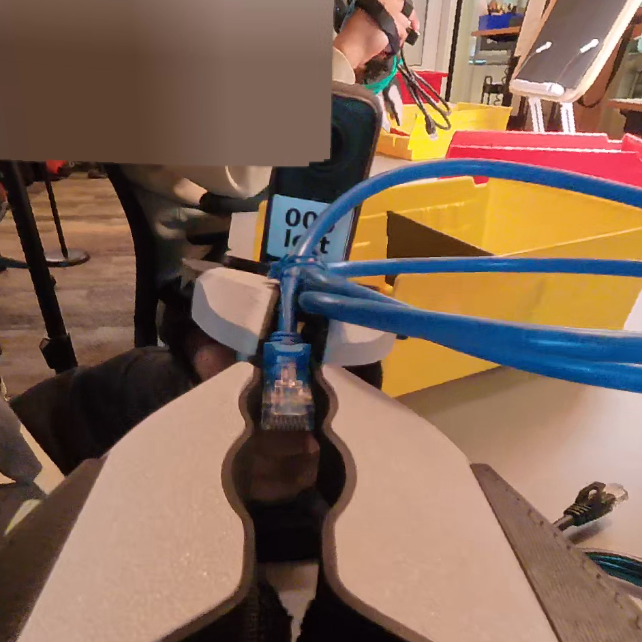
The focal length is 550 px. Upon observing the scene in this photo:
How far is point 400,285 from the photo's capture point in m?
0.351

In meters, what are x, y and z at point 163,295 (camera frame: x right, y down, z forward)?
(-0.313, -0.042, 1.091)

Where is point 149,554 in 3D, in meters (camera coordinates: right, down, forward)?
(-0.024, 0.033, 0.072)

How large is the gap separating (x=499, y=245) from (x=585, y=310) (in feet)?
0.607

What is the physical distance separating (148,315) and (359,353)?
1.051 meters

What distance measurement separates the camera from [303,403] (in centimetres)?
12.8

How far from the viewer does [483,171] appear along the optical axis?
21.5cm

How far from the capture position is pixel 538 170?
217 mm

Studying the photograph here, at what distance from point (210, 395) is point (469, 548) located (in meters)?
0.059

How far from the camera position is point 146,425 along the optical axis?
0.326 feet

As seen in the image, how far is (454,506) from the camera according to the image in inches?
3.30

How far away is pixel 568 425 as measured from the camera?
1.255ft

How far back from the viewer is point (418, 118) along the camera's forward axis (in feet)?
4.393

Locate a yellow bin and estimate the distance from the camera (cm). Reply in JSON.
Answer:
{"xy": [515, 225], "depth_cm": 61.4}
